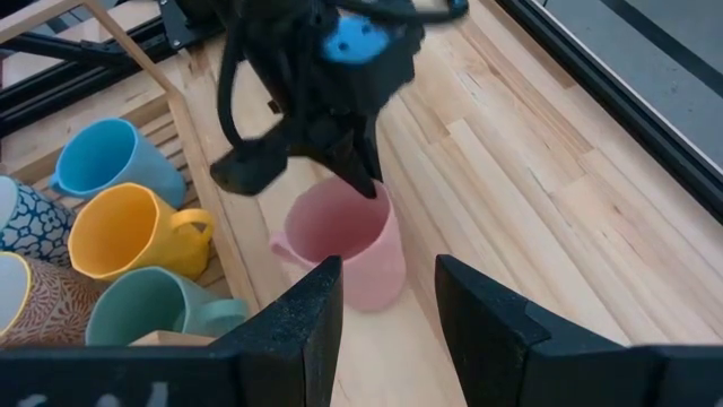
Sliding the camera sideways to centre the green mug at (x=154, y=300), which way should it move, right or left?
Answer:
left
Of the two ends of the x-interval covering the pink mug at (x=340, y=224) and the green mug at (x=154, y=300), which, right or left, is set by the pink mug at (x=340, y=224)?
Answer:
right
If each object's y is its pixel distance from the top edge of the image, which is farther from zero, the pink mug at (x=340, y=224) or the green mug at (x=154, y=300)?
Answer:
the green mug
